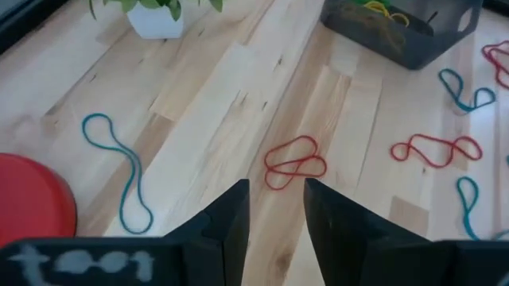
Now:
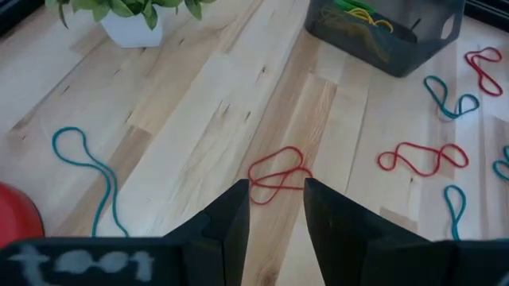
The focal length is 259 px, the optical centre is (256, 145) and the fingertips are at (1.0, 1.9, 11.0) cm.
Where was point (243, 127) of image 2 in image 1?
[260, 117]
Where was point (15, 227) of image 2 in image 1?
[54, 208]
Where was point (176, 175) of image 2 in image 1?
[196, 160]
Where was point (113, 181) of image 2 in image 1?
[138, 165]
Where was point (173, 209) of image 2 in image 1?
[193, 192]
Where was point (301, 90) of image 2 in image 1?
[316, 81]
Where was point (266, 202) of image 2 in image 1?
[282, 187]
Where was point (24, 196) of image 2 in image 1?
[58, 177]
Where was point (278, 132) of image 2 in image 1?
[294, 122]
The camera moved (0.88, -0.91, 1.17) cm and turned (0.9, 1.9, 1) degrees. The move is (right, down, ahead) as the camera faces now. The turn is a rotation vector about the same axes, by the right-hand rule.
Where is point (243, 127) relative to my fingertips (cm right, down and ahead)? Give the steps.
Same point in image 1: (260, 117)
Lens distortion: small
With the camera's turn undone = (260, 117) rotated by (-0.9, -1.9, -1) degrees = (251, 121)
Shift in x = 251 - 243 = 8 px, too small to triangulate
Estimated depth ≈ 30.9 cm
Right of the camera = (x - centre x) · depth / focal length = (243 - 256) · 30.9 / 259 = -1.6 cm
Down from the camera = (y - centre y) · depth / focal length = (127 - 145) · 30.9 / 259 = -2.1 cm
From the fingertips = (right, down, depth) - fingertips = (-1.6, -2.1, 30.9) - (1.0, 1.9, 11.0) = (-2.6, -4.0, 19.9) cm
Would closing now pinch that exact spot? no
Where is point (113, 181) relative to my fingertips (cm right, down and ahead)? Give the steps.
Same point in image 1: (138, 165)
Lens distortion: small
With the camera's turn undone = (138, 165) rotated by (-0.9, -1.9, -1) degrees = (128, 172)
Shift in x = 128 - 113 = 15 px
Pixels from centre = 128 - 256 = -128 px
Depth = (focal length · move right - pixels from centre · move ahead) / shift = (259 · 0.88 - (-128) · 1.17) / 15 = (227.92 - (-149.76)) / 15 = 377.68 / 15 = 25.2 cm
Right of the camera = (x - centre x) · depth / focal length = (113 - 256) · 25.2 / 259 = -13.9 cm
Down from the camera = (y - centre y) · depth / focal length = (181 - 145) · 25.2 / 259 = 3.5 cm
From the fingertips = (right, down, depth) - fingertips = (-13.9, 3.5, 25.2) - (1.0, 1.9, 11.0) = (-14.9, 1.6, 14.2) cm
Would closing now pinch that exact spot? no
